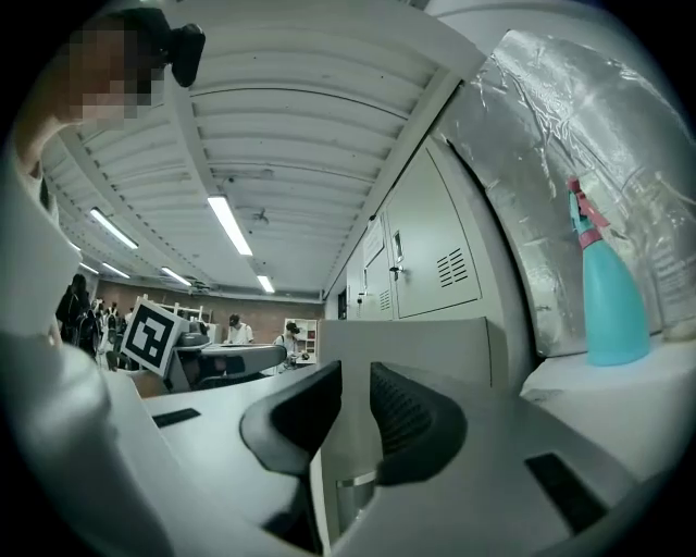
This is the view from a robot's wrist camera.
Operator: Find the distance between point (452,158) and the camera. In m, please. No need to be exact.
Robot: Somewhere near 0.32 metres.
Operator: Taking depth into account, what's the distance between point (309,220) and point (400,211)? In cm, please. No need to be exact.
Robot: Roughly 209 centimetres.
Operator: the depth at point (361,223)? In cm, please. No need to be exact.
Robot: Around 224 centimetres.
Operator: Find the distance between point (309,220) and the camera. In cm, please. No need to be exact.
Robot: 234 centimetres from the camera.
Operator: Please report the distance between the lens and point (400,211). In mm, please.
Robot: 504 millimetres or so.
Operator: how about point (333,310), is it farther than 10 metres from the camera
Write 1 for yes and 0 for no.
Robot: 0
